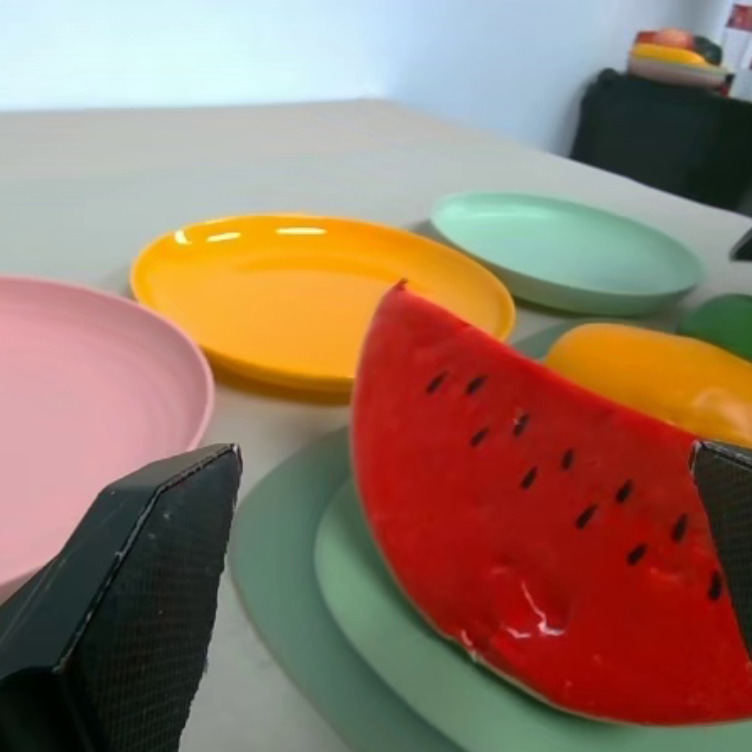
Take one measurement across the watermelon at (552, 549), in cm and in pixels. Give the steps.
True size ≈ 7.3 cm
Endpoints: (492, 670), (624, 408)
Size in the image = √((624 - 492)² + (670 - 408)²) = 293 px
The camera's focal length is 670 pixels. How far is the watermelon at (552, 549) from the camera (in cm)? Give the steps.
Depth = focal length · true size / size in the image = 670 · 7.3 / 293 = 16.7 cm
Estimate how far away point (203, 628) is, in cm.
8.5
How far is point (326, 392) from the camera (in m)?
0.277
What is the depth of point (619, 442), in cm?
15.9
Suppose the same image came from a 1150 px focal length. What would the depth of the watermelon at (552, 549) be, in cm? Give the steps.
Depth = focal length · true size / size in the image = 1150 · 7.3 / 293 = 28.7 cm
